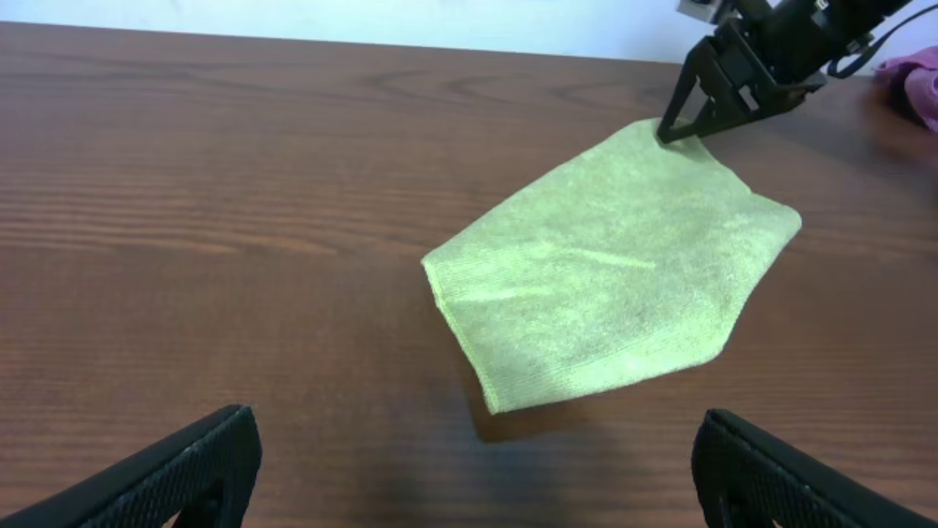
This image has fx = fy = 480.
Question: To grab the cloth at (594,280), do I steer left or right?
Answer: Pretty sure it's right.

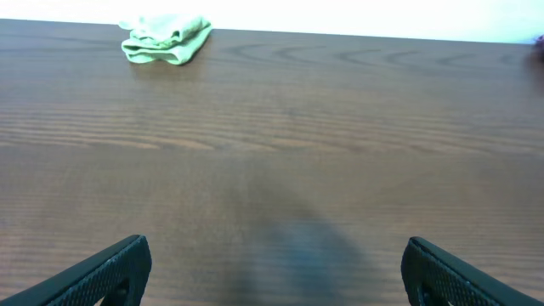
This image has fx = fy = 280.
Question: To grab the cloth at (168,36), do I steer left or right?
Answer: Pretty sure it's left.

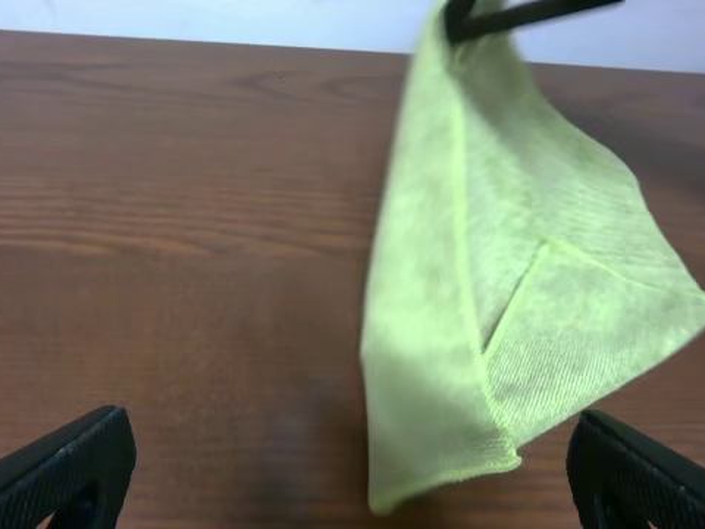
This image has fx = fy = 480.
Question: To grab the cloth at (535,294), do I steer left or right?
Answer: Pretty sure it's right.

